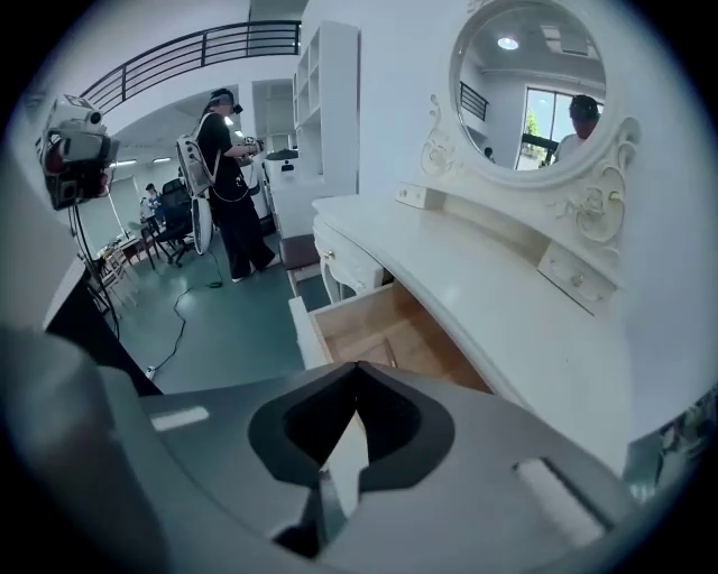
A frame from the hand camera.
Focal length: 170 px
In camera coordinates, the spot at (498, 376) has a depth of 14 centimeters.
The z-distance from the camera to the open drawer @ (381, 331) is 33 centimeters.
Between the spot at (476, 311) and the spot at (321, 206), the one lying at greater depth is the spot at (321, 206).
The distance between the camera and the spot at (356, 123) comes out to 90 centimeters.
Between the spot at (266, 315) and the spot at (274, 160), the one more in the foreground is the spot at (266, 315).
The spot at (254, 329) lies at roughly 103 centimeters from the camera.
